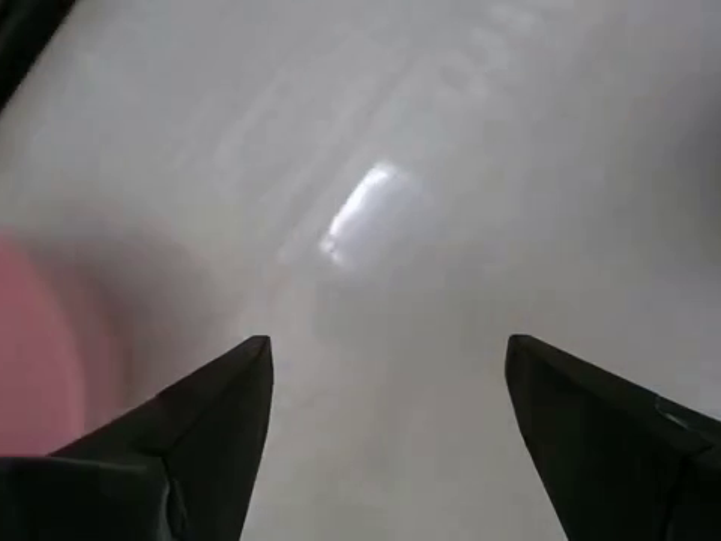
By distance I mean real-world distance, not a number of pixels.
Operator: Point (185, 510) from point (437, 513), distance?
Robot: 0.223 meters
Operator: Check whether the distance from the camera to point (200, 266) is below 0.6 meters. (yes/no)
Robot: yes
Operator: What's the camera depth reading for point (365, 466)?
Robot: 0.256 meters
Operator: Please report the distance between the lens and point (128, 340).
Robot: 0.263 meters
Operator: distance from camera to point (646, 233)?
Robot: 0.245 meters
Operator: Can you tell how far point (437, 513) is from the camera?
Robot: 0.254 meters
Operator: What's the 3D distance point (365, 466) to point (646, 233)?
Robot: 0.186 meters
